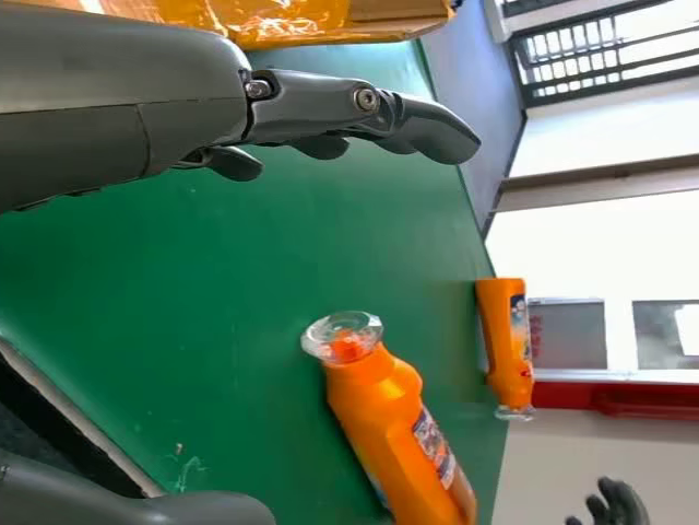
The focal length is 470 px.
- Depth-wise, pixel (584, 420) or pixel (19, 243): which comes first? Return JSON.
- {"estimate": "pixel (19, 243)"}
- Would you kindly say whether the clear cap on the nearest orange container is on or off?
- It is on
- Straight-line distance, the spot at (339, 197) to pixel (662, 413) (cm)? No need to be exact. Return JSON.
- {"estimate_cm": 107}
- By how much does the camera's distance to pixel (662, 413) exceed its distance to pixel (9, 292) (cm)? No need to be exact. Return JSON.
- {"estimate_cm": 90}
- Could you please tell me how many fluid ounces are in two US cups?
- Two US cups contain 16 US fluid ounces.
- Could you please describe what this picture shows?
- A dark grey robotic hand reaches over a green surface with two orange bottles with clear caps, an item wrapped in shiny orange-brown packaging at the edge, and a bright room with a barred window beyond, all seen sideways.
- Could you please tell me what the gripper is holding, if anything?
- Nothing
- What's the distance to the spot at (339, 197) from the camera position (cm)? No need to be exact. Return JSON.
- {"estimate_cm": 40}
